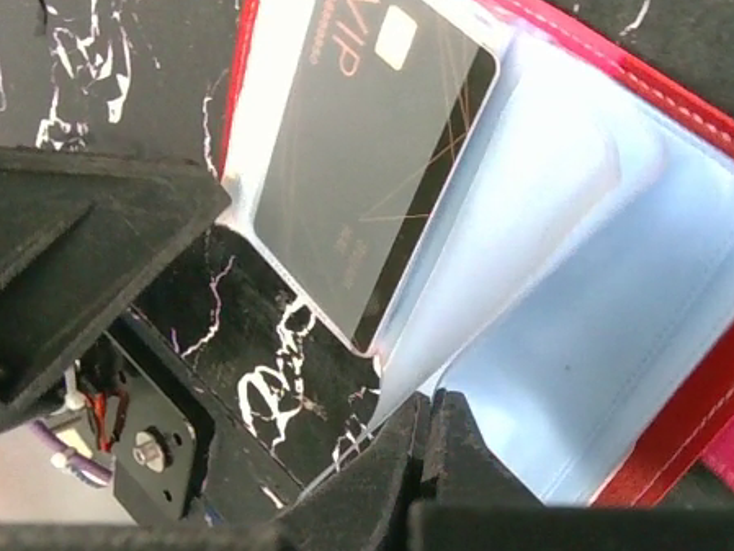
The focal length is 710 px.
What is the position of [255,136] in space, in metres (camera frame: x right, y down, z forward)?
(-0.029, -0.038, 0.204)

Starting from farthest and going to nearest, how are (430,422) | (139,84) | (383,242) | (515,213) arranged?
(139,84) > (383,242) > (515,213) > (430,422)

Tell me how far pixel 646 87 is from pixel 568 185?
0.078ft

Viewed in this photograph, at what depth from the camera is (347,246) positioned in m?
0.188

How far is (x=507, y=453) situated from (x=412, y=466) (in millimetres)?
76

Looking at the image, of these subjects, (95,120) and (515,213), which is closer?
(515,213)

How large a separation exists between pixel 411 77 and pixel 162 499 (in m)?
0.245

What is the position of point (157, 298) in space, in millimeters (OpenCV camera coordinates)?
(-80, 9, 288)

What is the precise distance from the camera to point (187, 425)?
293mm

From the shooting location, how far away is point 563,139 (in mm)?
139

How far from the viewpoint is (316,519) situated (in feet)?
0.259

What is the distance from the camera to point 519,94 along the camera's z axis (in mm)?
144

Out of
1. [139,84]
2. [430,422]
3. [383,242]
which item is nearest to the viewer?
[430,422]

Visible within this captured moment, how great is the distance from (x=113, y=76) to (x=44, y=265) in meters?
0.104

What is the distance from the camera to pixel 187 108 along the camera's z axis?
0.240 metres

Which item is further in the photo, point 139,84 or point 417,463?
point 139,84

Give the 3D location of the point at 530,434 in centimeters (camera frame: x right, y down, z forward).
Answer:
(3.9, 3.7, 16.1)

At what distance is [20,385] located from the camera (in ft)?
0.581

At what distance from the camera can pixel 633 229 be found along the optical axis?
13.2 cm

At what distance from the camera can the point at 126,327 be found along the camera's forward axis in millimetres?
318

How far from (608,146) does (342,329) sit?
0.092m

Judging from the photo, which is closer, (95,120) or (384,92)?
(384,92)

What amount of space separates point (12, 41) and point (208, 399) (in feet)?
0.529
